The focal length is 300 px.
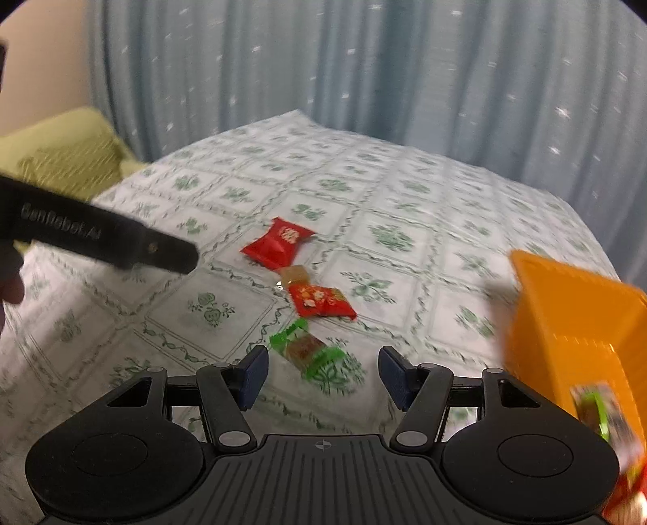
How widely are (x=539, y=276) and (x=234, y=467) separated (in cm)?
25.6

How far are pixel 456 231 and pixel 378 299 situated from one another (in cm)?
17.3

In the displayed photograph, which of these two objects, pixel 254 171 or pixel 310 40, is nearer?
pixel 254 171

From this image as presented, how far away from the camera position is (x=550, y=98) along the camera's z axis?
1.519ft

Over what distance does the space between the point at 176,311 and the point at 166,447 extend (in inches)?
7.45

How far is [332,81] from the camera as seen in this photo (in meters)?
0.682

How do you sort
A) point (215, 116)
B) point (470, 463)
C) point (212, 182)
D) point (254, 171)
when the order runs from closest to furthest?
point (470, 463)
point (212, 182)
point (254, 171)
point (215, 116)

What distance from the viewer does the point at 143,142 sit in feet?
3.422

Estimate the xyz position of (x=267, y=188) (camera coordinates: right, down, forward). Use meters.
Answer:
(-0.075, -0.123, 0.392)

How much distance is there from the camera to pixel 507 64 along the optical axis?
480 mm

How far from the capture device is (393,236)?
1.068 ft

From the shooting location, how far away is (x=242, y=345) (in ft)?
0.663

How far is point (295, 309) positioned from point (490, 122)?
70.2 centimetres

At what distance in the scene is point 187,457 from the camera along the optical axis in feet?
0.158

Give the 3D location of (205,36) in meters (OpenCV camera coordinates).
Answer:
(-0.359, -0.749, 0.652)

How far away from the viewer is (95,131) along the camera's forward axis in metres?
0.830

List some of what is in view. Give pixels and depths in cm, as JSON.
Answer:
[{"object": "desk", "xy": [404, 202], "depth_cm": 39.7}, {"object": "orange tray", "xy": [566, 307], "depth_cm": 21.1}, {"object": "green sweet", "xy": [305, 349], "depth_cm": 18.9}, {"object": "brown sweet", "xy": [294, 275], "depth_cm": 24.8}, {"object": "red packet", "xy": [278, 242], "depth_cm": 27.0}]
